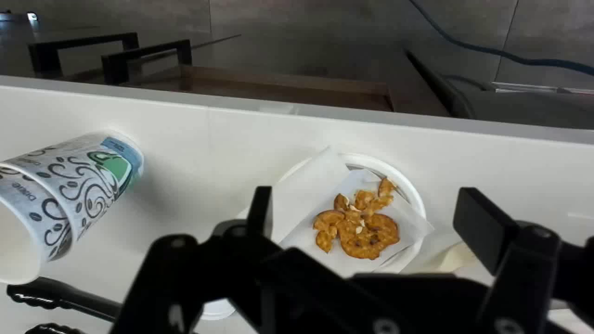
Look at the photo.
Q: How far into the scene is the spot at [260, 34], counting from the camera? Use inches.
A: Around 45.2 inches.
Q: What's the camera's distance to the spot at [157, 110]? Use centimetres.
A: Around 32.8 centimetres.
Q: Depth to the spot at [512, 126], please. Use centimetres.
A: Around 29.9 centimetres.
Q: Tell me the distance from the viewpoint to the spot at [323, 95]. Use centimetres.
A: Around 51.3 centimetres.
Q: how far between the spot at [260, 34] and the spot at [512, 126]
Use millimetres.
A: Around 998 millimetres.
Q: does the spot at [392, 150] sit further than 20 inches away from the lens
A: No.
